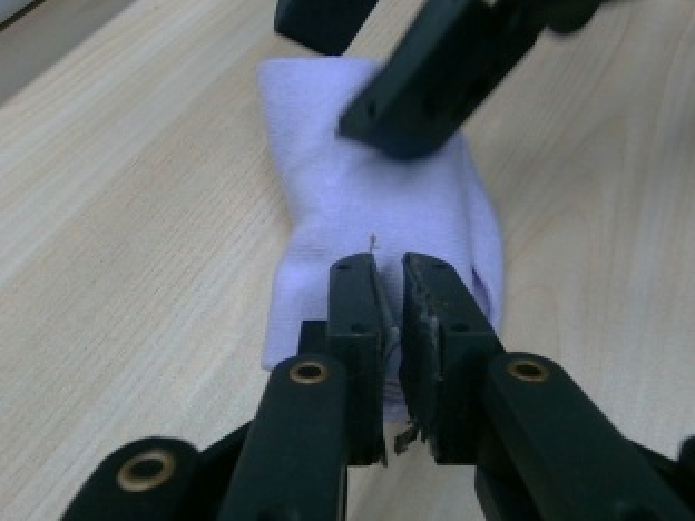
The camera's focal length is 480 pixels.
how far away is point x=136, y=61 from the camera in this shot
6.9 in.

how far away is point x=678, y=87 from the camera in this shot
6.9 in.

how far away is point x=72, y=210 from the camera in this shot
5.7 in.

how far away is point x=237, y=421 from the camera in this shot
4.6 in.

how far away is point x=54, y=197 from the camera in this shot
5.7 in.

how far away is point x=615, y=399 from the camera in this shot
4.8 in.

